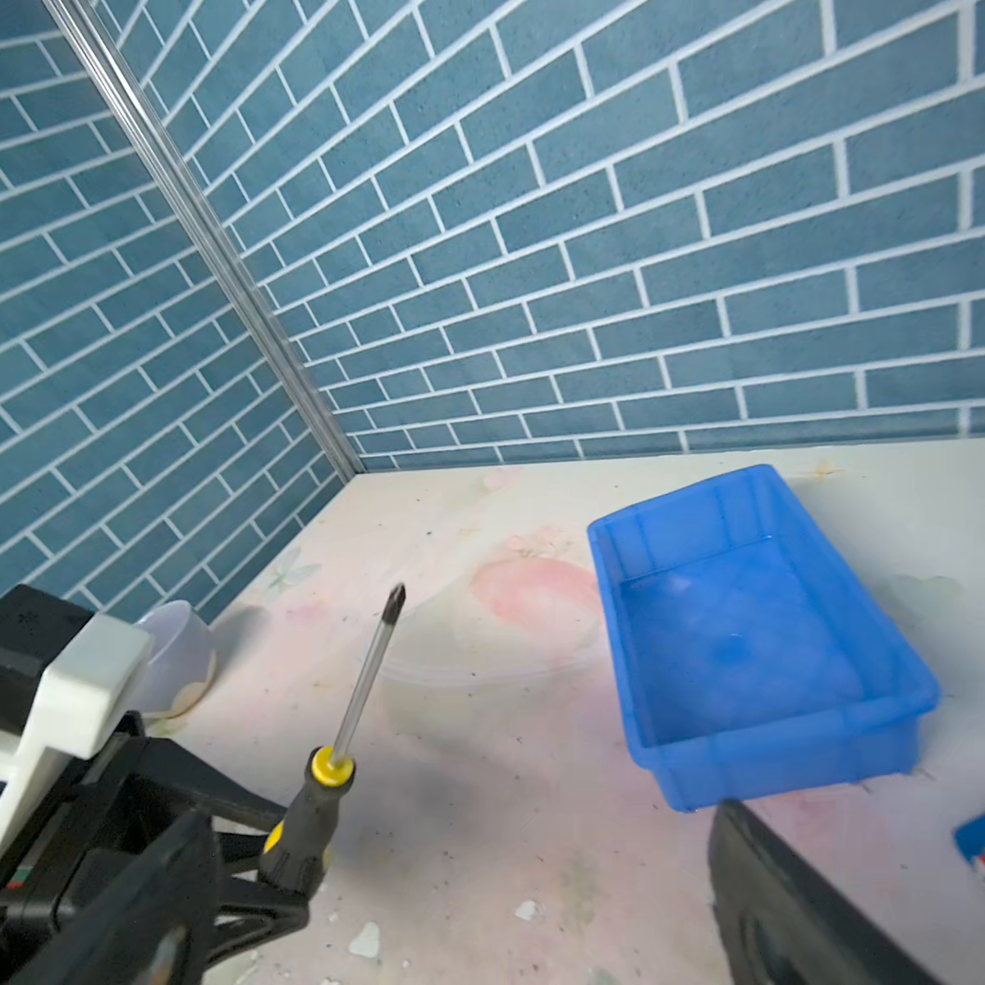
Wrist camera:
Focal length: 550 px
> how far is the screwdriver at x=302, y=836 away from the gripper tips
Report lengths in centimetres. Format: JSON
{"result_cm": 14.4}
